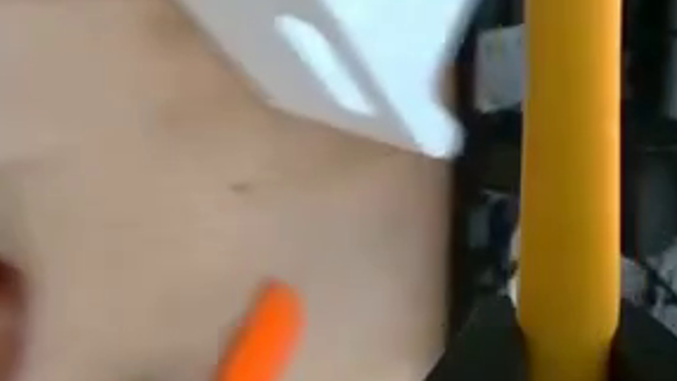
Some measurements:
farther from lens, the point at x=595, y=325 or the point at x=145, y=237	the point at x=145, y=237
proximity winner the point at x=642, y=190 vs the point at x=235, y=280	the point at x=235, y=280
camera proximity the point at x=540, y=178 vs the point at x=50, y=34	the point at x=540, y=178
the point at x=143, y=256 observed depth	31 cm
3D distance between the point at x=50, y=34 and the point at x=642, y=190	31 cm
